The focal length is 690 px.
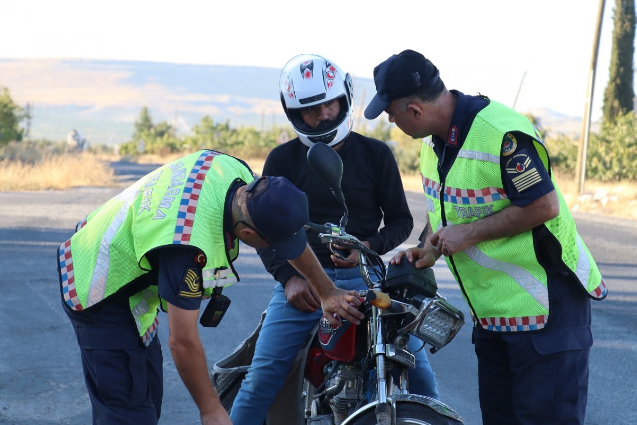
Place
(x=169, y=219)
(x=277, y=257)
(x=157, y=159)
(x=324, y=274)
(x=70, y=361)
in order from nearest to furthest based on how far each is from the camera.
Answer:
1. (x=169, y=219)
2. (x=324, y=274)
3. (x=277, y=257)
4. (x=70, y=361)
5. (x=157, y=159)

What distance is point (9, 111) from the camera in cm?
3375

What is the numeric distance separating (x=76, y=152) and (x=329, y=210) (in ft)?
132

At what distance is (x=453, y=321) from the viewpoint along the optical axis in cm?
271

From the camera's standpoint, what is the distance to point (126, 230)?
2.66m

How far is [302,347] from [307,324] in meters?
0.11

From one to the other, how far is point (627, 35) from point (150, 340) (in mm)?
36386

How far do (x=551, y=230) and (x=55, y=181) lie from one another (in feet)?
62.6

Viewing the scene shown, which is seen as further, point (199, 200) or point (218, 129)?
point (218, 129)

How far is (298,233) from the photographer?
8.62ft

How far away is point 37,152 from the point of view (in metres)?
34.2

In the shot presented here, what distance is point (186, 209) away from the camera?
8.34 ft

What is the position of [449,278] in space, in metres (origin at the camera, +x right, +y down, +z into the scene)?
(1.66, 0.83, 8.80)

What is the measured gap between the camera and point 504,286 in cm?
299

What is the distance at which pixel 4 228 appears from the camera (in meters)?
11.7

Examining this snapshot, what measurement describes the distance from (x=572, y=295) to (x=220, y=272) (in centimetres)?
148

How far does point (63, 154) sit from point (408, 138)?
123ft

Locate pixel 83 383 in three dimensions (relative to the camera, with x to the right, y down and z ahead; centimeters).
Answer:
(-175, 127, 516)

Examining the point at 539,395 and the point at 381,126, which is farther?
the point at 381,126

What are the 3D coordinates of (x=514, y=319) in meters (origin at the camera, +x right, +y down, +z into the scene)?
(0.84, 0.46, 2.96)

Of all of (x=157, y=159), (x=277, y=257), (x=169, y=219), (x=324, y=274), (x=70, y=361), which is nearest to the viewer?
(x=169, y=219)

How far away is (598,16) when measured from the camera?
21109 millimetres

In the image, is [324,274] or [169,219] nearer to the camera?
[169,219]
